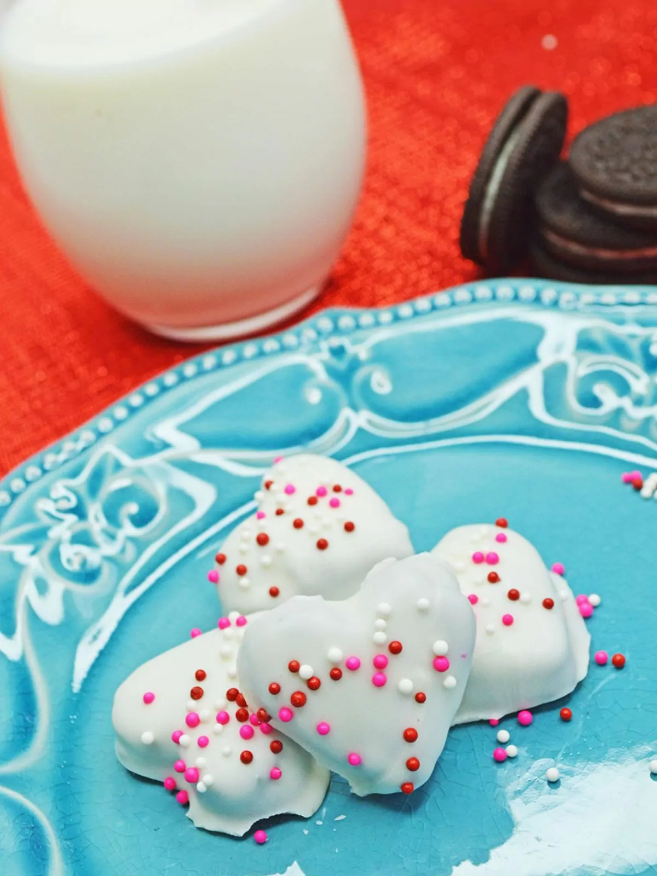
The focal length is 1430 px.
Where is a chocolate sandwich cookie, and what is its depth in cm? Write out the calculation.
Position in the image: (512, 177)
Opposite edges: (482, 265), (541, 93)
Apparent span = √((541 − 482)² + (265 − 93)²) = 182 px
Physical span ≈ 4.2 cm
Depth = focal length × physical span / apparent span = 1430 × 4.2 / 182 = 33.0 cm
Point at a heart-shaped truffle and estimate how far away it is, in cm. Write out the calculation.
Position in the image: (367, 673)
Opposite edges: (276, 725), (468, 604)
Apparent span = √((468 − 276)² + (725 − 604)²) = 227 px
Physical span ≈ 4.0 cm
Depth = focal length × physical span / apparent span = 1430 × 4.0 / 227 = 25.2 cm
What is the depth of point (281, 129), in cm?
30.2
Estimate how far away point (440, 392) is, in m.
0.312
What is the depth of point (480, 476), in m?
0.300
